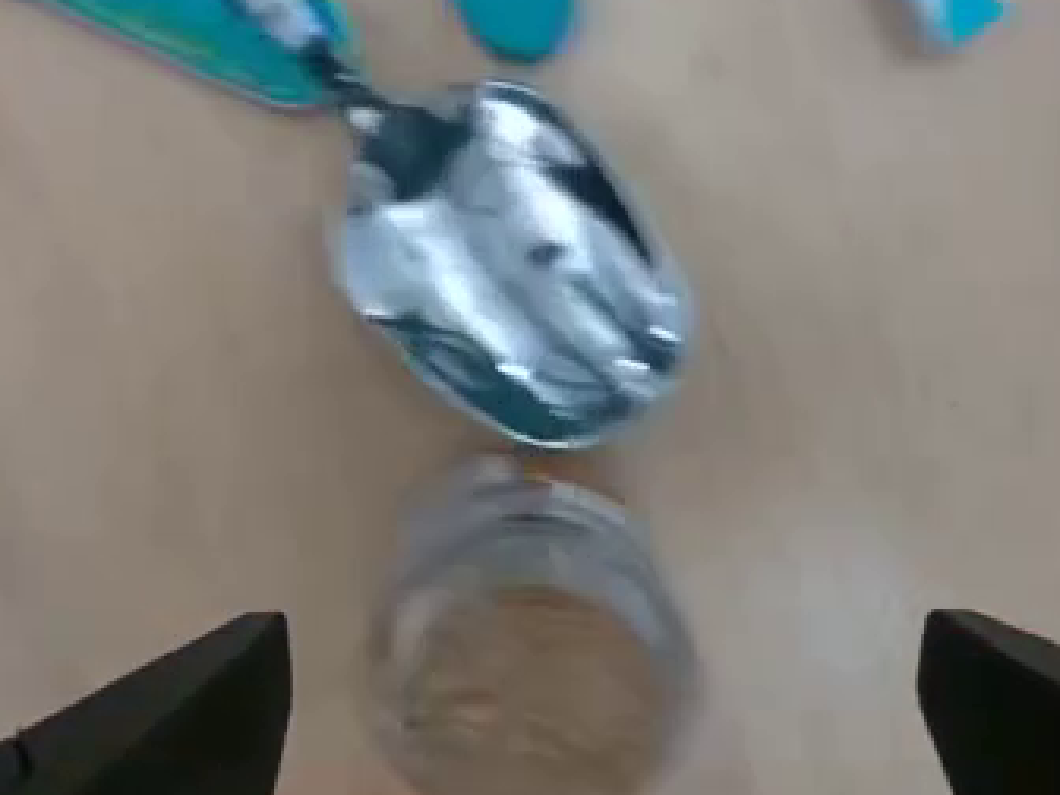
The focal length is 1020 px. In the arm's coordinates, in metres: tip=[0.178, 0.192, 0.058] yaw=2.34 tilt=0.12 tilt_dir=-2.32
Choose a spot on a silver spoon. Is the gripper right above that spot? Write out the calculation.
Silver spoon: pixel (515, 301)
Spot straight below the gripper: (599, 633)
Gap right in the picture ≈ -0.010 m
Gap up in the picture ≈ 0.034 m
Picture right, in the arm's axes = (cos(yaw), sin(yaw)) = (cos(2.34), sin(2.34)) = (-0.696, 0.718)
Picture up, in the arm's axes = (-sin(yaw), cos(yaw)) = (-0.718, -0.696)
Move = gap right × picture right + gap up × picture up = -0.010 × (-0.696, 0.718) + 0.034 × (-0.718, -0.696) = (-0.017, -0.031) m
Target = tip + move = (0.178, 0.192) + (-0.017, -0.031) = (0.161, 0.161) m
Length of the move = √((-0.017)² + (-0.031)²) = 0.035 m
Lined up (within 0.02 m)? 0.035 ≥ 0.02, so no
